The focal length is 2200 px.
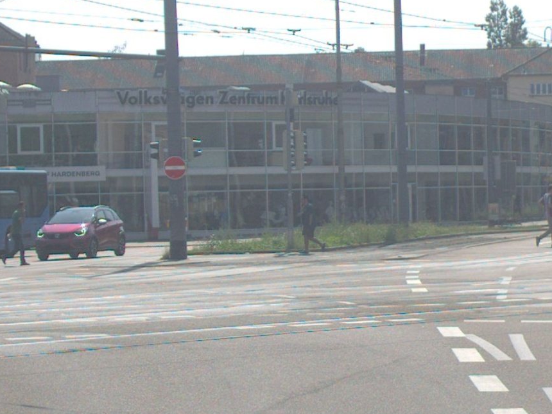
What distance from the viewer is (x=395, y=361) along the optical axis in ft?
69.7

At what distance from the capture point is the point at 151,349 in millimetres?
22772

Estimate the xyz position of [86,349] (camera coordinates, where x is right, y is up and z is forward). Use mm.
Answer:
(-1940, -1458, 22637)

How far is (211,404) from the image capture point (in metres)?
17.1

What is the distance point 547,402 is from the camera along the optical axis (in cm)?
1739

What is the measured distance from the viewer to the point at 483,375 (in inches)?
782

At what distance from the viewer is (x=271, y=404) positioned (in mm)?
17435

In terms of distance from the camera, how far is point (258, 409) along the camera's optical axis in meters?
16.9

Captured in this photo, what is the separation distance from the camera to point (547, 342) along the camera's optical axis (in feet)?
76.7

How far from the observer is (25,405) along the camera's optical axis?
1727 centimetres
